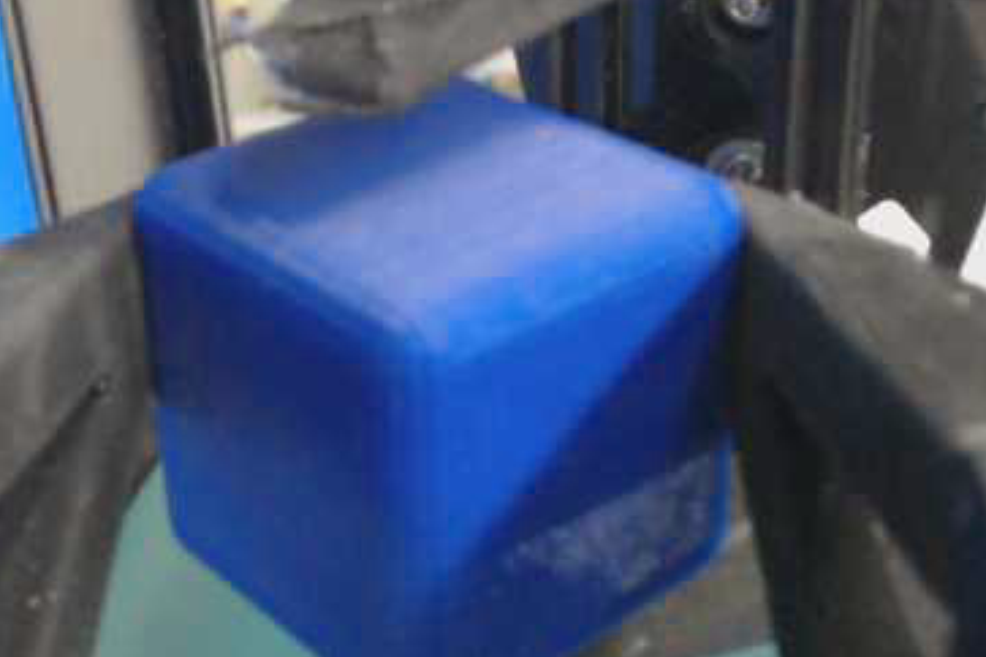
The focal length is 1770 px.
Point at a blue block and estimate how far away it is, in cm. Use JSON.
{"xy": [438, 316], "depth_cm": 12.8}
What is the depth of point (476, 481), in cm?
13.2
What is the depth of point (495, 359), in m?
0.129
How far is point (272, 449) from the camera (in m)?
0.141
